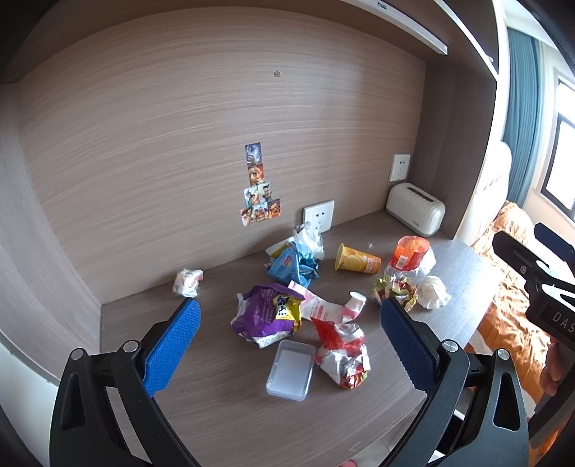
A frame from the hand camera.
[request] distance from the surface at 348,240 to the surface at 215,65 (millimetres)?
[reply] 472
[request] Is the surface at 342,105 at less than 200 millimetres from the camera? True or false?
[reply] false
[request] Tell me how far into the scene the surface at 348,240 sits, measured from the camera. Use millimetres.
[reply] 538
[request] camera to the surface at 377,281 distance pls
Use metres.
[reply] 0.394
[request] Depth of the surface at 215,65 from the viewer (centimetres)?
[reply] 23.9
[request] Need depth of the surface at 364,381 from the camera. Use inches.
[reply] 10.7
